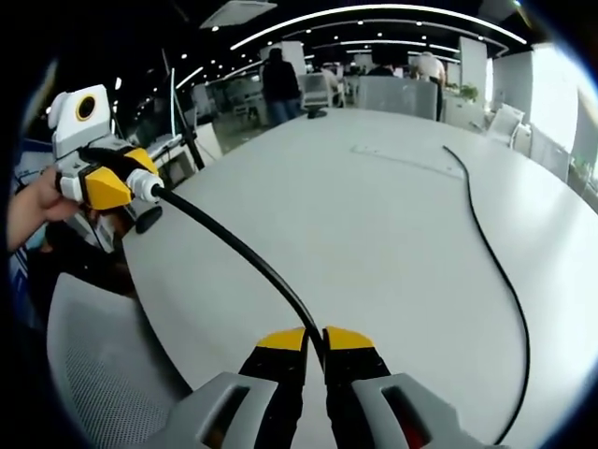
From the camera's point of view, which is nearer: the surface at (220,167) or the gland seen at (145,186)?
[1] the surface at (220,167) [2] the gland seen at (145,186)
2
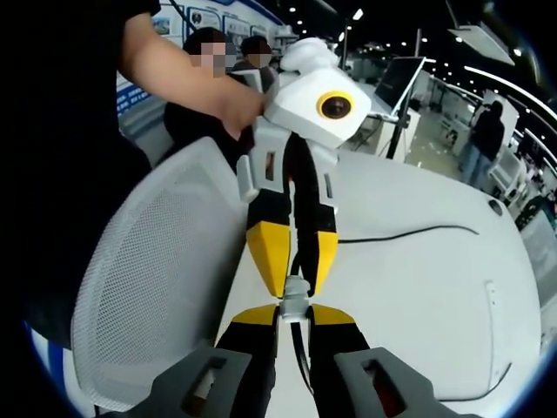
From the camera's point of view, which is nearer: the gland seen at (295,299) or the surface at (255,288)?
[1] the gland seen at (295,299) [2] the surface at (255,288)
1
